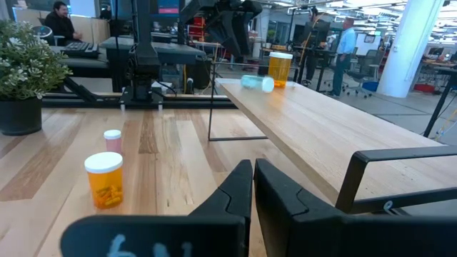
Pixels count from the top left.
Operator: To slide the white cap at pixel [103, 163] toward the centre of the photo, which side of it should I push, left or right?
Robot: left
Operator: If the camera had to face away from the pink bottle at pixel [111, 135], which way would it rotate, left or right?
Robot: right
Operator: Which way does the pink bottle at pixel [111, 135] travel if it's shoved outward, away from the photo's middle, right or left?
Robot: left
